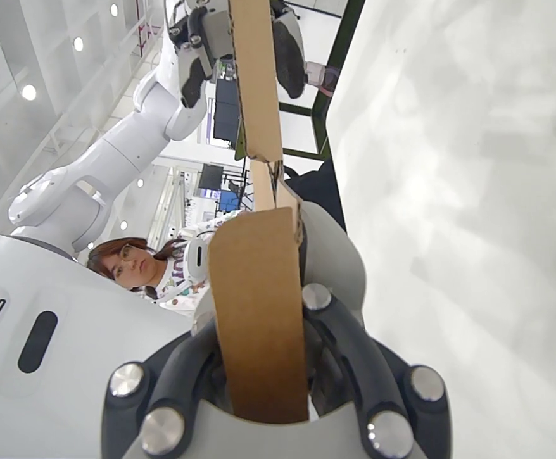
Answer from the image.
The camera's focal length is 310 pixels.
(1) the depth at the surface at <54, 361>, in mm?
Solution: 353 millimetres or so.
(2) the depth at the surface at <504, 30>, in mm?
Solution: 205 millimetres or so.
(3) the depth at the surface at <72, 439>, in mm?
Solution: 352 millimetres or so.
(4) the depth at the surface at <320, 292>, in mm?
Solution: 92 millimetres or so.
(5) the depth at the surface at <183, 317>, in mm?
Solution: 532 millimetres or so.
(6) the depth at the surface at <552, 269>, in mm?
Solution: 165 millimetres or so.
